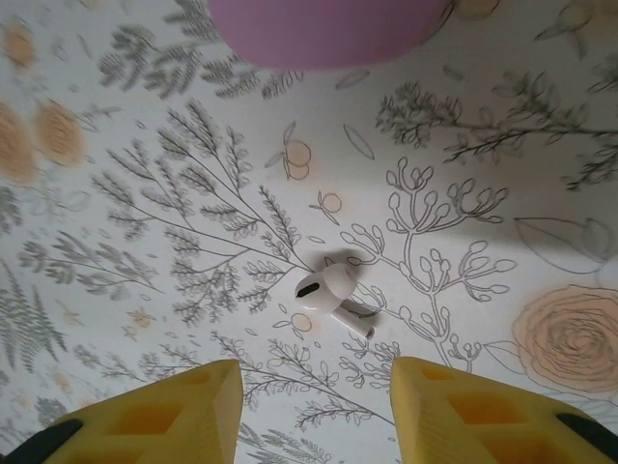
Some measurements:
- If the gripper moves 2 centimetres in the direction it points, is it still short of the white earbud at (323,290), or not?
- Yes.
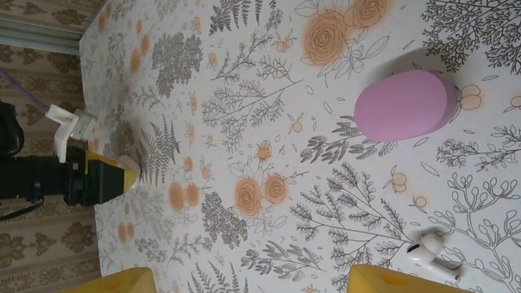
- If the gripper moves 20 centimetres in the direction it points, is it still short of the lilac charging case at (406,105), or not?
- No.
